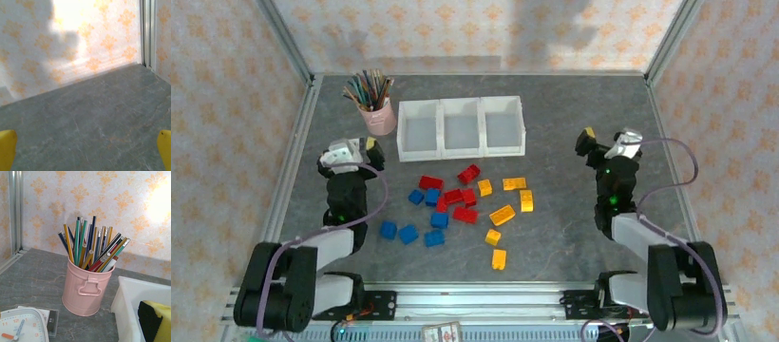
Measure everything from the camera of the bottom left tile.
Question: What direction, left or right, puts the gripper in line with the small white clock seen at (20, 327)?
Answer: Left

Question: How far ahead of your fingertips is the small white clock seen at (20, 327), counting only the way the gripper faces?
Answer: 7.4 cm

